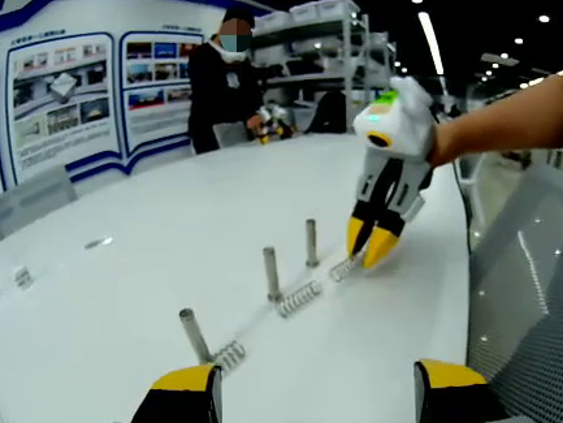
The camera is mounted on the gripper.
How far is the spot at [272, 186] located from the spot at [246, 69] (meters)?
Looks like 1.323 m.
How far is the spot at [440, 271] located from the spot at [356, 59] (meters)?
Looks like 2.723 m.
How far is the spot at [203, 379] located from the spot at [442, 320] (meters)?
Looks like 0.229 m.
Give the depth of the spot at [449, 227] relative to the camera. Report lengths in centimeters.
Maybe 40.0 cm.
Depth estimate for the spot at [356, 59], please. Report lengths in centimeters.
241.5 cm, roughly.
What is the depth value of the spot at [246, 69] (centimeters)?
I'd say 164.2 cm.
